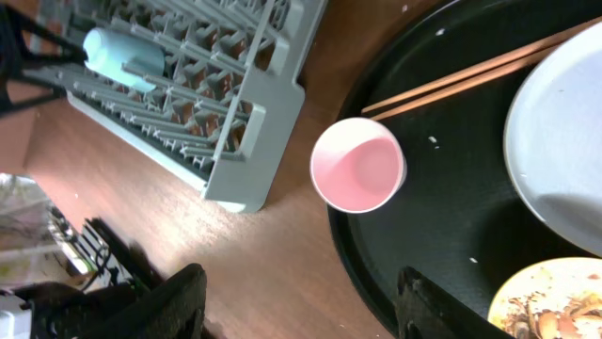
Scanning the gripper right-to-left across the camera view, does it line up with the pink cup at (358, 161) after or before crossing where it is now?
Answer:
before
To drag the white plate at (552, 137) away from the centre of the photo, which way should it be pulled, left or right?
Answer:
right
